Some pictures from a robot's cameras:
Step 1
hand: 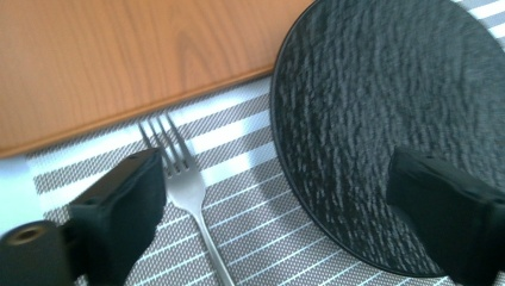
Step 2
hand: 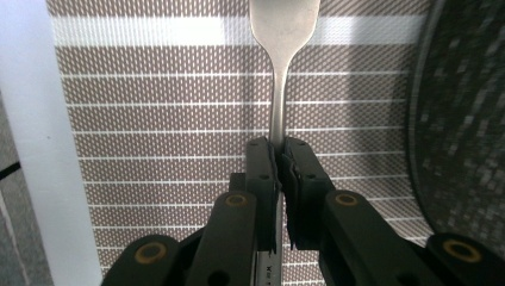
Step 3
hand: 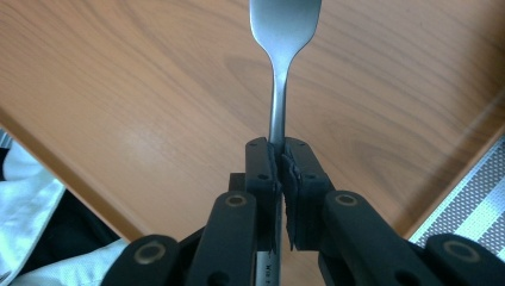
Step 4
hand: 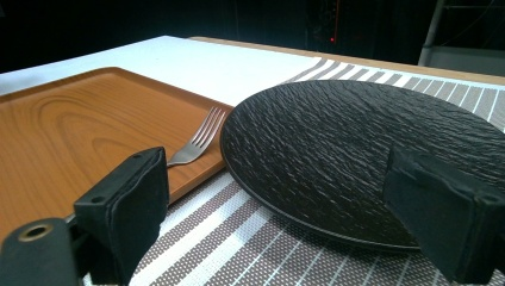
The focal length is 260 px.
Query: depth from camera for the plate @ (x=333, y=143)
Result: about 214 millimeters
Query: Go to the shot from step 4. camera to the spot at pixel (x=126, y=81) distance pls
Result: about 414 millimeters
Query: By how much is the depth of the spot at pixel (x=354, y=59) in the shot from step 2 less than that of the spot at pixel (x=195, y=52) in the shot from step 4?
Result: 437 millimeters
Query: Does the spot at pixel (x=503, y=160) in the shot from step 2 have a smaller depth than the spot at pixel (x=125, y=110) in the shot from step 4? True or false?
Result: true
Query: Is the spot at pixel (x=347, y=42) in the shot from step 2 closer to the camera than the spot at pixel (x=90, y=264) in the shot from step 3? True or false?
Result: true
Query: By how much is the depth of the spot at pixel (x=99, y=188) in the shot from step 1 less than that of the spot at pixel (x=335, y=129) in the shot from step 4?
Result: 162 millimeters
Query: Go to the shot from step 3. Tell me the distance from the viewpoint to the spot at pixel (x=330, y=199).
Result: about 71 millimeters
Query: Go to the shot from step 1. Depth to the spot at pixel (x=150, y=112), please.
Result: about 172 millimeters
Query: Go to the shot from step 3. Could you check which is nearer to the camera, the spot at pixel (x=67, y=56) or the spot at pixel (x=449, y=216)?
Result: the spot at pixel (x=449, y=216)
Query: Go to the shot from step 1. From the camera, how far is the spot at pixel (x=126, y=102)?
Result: about 170 millimeters
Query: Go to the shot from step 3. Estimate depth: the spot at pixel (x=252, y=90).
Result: about 173 millimeters
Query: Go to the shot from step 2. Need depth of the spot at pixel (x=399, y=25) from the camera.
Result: about 111 millimeters
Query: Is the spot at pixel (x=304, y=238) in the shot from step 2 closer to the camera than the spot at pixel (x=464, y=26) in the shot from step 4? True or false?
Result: true
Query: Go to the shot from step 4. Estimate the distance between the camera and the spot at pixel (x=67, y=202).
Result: about 193 millimeters
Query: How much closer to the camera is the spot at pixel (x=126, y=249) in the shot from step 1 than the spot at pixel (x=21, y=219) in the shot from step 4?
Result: 112 millimeters
